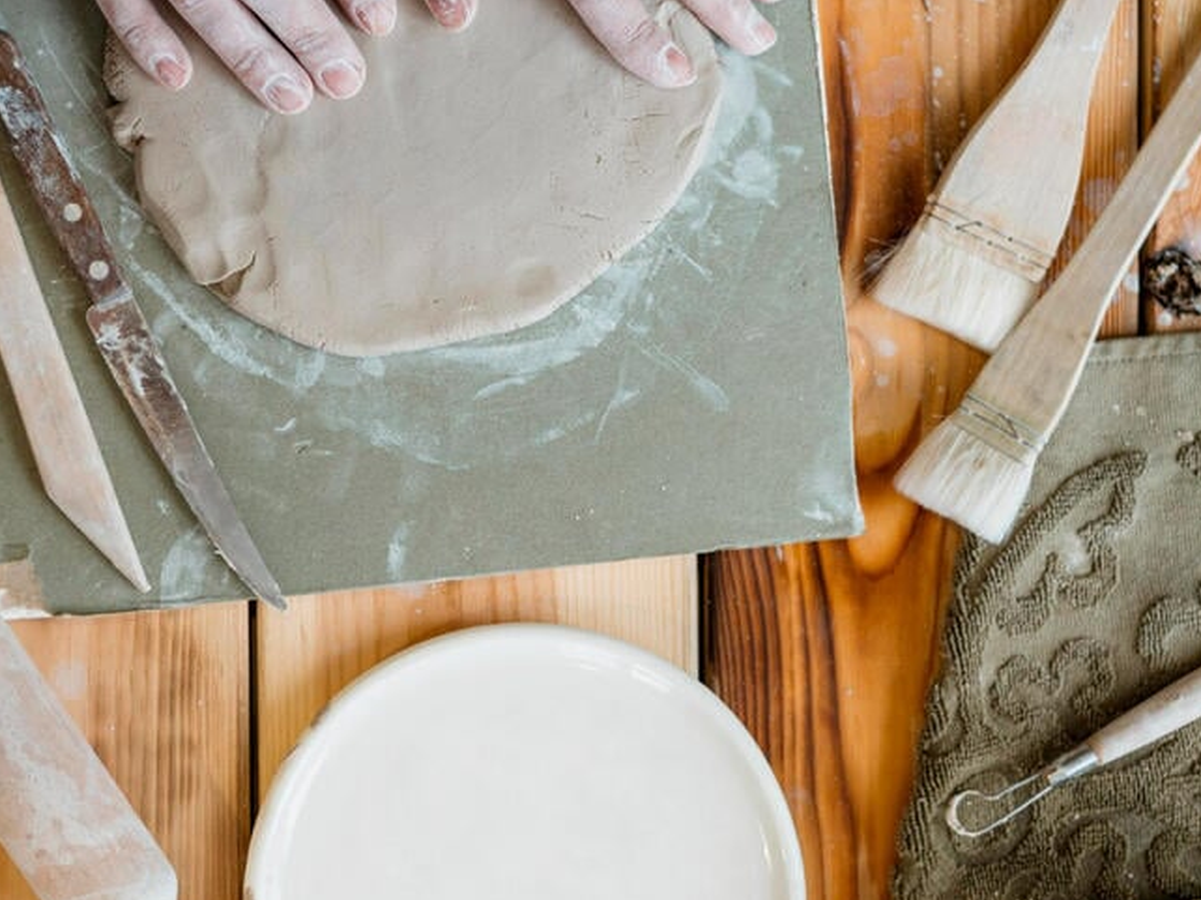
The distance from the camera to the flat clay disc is 64.6 centimetres.
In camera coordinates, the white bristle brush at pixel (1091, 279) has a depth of 67.4 centimetres.
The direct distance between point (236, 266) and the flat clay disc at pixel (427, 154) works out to 7.3 centimetres.
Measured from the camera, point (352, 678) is 67.0 centimetres away.
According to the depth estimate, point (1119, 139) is 69.5 centimetres from the camera.
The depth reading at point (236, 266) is 64.2 centimetres.
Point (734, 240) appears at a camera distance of 66.2 centimetres.
